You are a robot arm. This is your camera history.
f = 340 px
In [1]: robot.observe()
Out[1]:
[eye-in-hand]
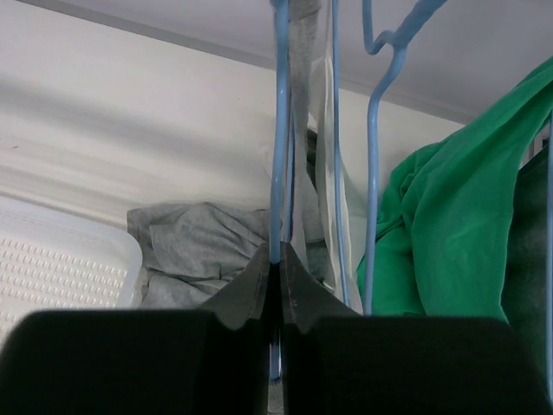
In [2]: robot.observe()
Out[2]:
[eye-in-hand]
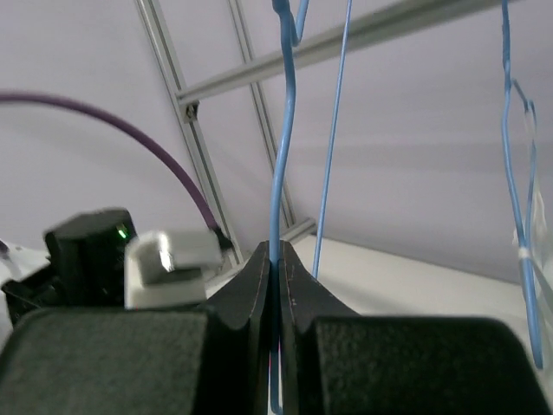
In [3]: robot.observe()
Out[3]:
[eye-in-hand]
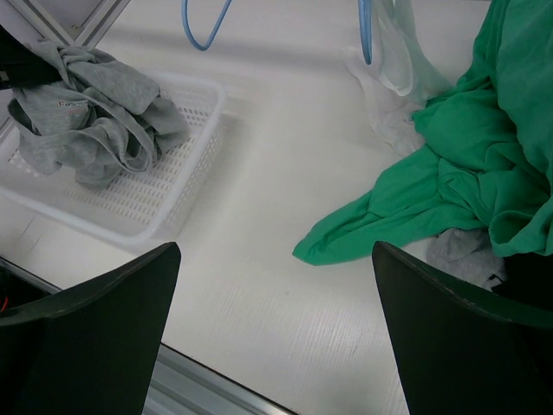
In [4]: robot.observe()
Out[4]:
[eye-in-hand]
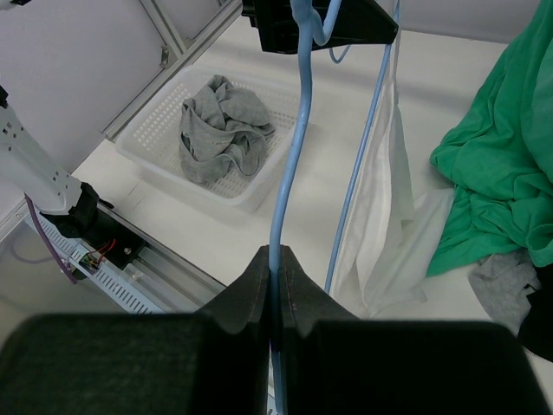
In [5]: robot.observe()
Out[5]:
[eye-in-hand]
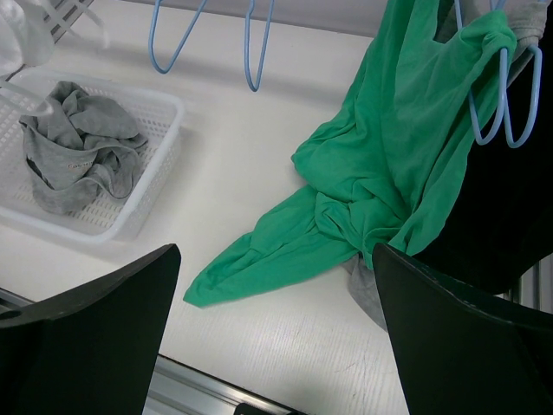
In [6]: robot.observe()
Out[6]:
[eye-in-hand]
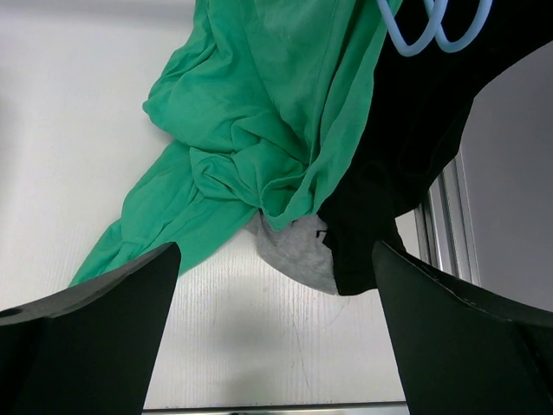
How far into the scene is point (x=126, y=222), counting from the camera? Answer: Roughly 0.383 m
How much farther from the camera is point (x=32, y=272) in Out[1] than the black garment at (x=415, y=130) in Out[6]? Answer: 0.154 m
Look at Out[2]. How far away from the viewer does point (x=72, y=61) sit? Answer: Roughly 0.704 m
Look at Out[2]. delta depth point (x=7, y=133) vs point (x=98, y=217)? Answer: Roughly 0.380 m
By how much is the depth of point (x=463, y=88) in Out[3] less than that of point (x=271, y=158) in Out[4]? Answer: 0.092 m
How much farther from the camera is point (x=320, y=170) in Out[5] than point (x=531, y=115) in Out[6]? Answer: 0.151 m
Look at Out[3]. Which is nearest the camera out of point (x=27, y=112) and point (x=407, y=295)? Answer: Point (x=407, y=295)
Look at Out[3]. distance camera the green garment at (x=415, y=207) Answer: Roughly 0.424 m
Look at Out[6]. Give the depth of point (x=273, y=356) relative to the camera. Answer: Roughly 0.383 m
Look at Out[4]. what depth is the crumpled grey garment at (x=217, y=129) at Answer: Roughly 0.632 m
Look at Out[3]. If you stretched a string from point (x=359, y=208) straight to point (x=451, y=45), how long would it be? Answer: Roughly 0.339 m
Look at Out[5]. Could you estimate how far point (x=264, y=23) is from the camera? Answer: Roughly 0.771 m
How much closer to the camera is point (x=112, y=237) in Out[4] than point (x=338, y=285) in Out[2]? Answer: 0.121 m
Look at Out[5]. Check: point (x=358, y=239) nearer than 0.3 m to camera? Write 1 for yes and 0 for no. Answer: 0
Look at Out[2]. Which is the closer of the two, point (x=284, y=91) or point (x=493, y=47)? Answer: Point (x=493, y=47)
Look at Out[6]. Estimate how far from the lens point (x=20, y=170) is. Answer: Roughly 0.412 m
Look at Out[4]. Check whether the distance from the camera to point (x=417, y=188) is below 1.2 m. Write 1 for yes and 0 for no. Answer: 1
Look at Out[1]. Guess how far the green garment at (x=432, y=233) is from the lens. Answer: Roughly 0.377 m
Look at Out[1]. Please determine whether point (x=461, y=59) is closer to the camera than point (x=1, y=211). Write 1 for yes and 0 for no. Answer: 0
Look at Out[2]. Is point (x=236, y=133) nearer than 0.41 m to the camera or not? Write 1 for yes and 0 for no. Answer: 0
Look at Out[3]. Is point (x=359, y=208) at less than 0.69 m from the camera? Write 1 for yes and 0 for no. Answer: 1
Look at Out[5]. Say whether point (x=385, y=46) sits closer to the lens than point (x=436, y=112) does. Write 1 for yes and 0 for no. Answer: 0
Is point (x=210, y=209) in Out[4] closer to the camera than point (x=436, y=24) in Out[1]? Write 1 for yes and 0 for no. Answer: 0
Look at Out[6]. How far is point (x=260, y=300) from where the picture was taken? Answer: Roughly 0.398 m
